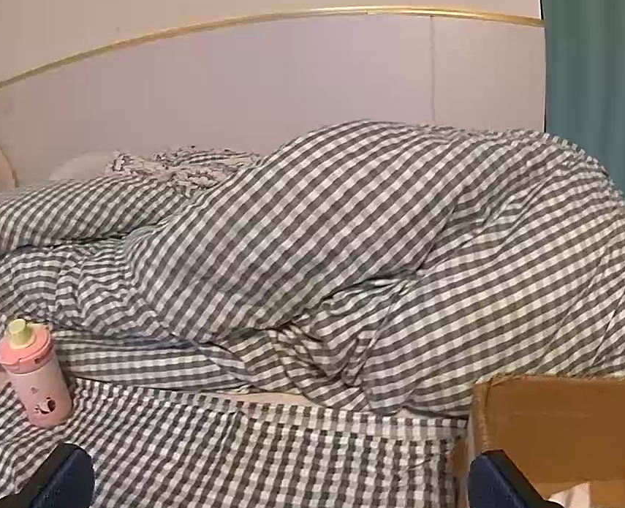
pixel 212,280 range from camera: 22 inches
pixel 64,431 z distance from camera: 21 inches
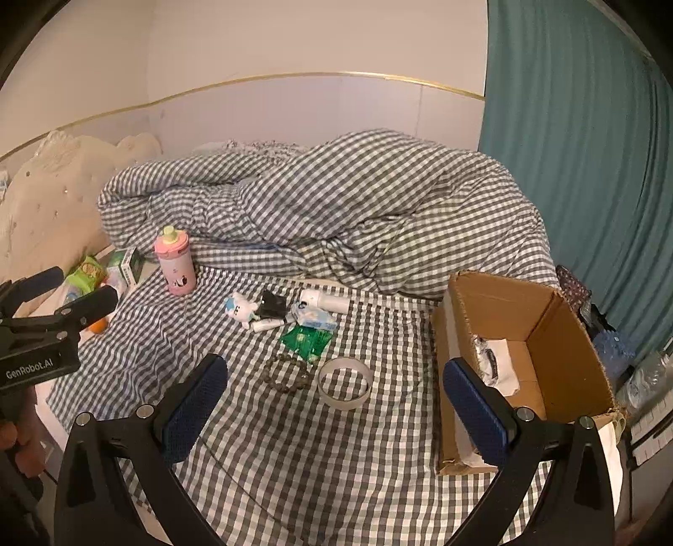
pixel 505,383 range from camera: 12 inches
pixel 282,497 z distance from camera: 9 inches
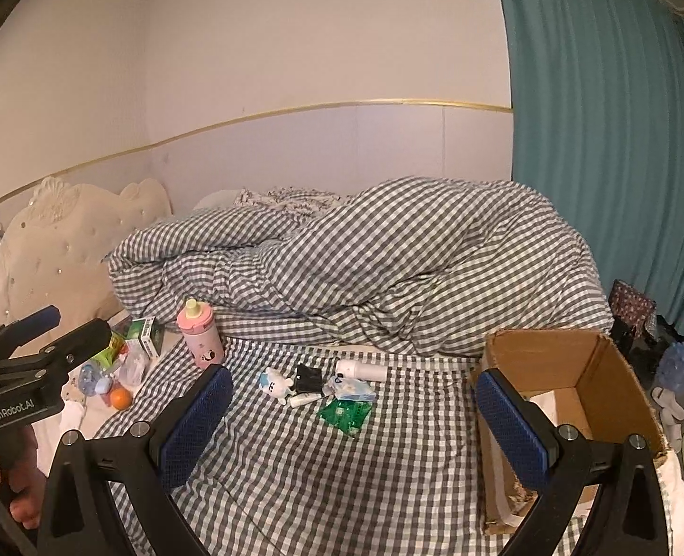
pixel 301,94 range from camera: 47 inches
pixel 476,340 z distance from camera: 20 inches
